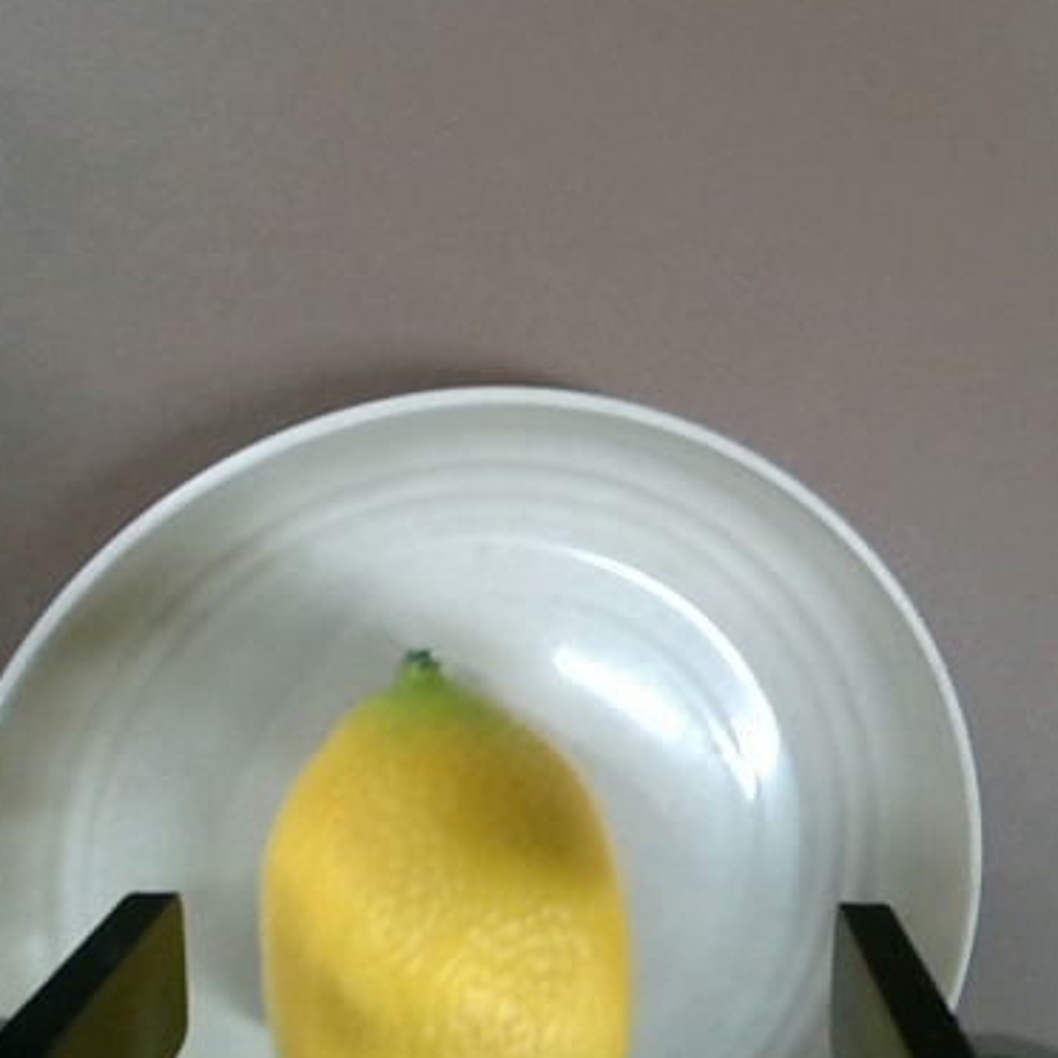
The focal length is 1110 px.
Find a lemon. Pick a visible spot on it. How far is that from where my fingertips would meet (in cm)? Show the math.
Where the fingertips would meet: pixel (511, 955), depth ≈ 16.4 cm
Lemon: pixel (442, 897), depth ≈ 16.8 cm
Ahead = object depth − fingertip depth = 16.8 − 16.4 = 0.4 cm
Right of the fingertips ≈ -1.1 cm
Down from the fingertips ≈ -0.8 cm
Total distance = √(ahead² + right² + down²) = √(0.4² + (-1.1)² + (-0.8)²) = 1.4 cm
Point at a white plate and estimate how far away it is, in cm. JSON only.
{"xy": [601, 561], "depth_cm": 22.1}
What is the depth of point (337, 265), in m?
0.211
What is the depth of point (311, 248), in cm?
21.0
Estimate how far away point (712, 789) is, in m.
0.234
